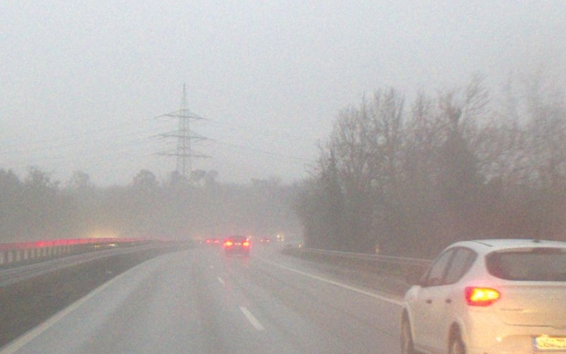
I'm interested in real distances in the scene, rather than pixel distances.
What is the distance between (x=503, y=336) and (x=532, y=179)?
4.38ft

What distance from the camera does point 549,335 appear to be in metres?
10.1

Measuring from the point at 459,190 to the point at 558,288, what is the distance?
46569 millimetres

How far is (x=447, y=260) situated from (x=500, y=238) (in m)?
0.72

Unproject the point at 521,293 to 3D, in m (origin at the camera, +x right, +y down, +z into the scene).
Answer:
(2.09, 0.98, 10.39)

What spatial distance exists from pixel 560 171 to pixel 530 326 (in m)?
1.34

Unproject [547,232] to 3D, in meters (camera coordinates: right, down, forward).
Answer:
(2.32, 0.47, 10.44)

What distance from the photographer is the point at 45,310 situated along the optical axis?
22.1 meters

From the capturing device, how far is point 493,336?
1040 cm

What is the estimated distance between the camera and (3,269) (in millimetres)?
24381

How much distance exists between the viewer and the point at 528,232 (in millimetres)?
10449

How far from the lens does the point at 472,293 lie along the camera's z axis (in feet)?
38.1

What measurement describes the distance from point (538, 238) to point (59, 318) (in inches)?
452

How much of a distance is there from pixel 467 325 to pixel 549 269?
84 cm

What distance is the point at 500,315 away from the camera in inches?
412

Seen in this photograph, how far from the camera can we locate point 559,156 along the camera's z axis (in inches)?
403

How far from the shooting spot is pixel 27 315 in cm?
2092

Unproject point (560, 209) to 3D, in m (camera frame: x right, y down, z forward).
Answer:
(2.42, 0.27, 10.38)
